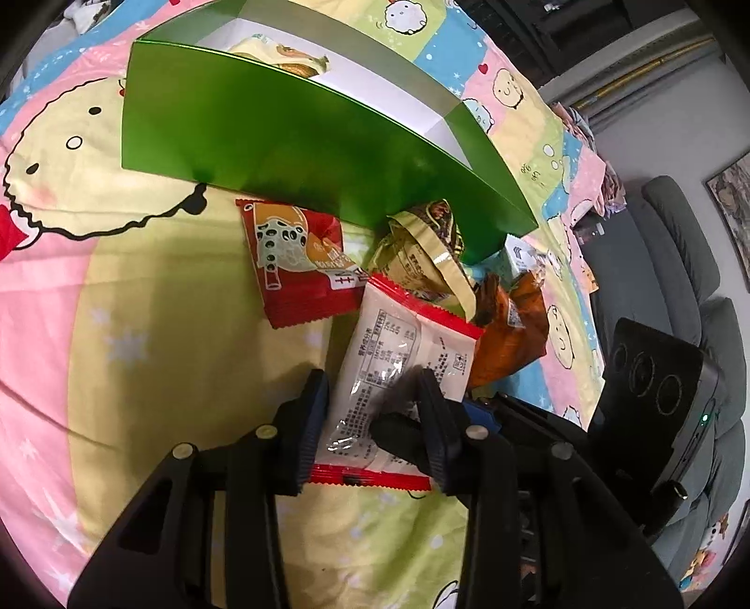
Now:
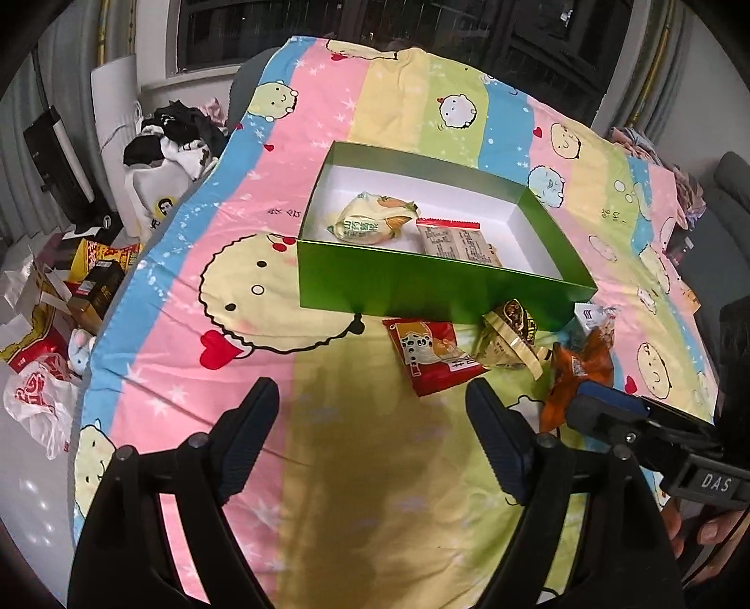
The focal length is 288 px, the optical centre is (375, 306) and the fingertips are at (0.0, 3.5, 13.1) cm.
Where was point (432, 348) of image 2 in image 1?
[305, 247]
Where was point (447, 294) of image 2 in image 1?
[340, 180]
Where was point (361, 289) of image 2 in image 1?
[212, 139]
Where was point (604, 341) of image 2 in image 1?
[539, 290]
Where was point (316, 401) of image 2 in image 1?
[110, 322]
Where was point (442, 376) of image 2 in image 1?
[315, 295]
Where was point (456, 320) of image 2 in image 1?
[345, 218]
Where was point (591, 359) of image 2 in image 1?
[525, 308]
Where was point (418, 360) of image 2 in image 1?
[279, 262]
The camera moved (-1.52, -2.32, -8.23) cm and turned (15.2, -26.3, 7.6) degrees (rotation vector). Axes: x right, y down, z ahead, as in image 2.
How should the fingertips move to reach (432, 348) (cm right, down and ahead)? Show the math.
Match in image 1: (305, 247)
Lens distortion: too large to triangulate
Estimated depth ≈ 21.6 cm
Right of the camera = (x - centre x) · depth / focal length = (432 - 375) · 21.6 / 288 = 4.3 cm
Down from the camera = (y - centre y) · depth / focal length = (348 - 306) · 21.6 / 288 = 3.2 cm
Offset = (right, down, depth) - fingertips = (4.3, 3.2, 21.6) - (0.0, 3.5, 13.1) = (4.3, -0.3, 8.5) cm
Between the fingers? no
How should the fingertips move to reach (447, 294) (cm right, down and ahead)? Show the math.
Match in image 1: (340, 180)
Lens distortion: too large to triangulate
Estimated depth ≈ 21.8 cm
Right of the camera ≈ 5.6 cm
Down from the camera ≈ -0.9 cm
Offset = (right, down, depth) - fingertips = (5.6, -0.9, 21.8) - (0.0, 3.5, 13.1) = (5.6, -4.4, 8.7) cm
Between the fingers? no
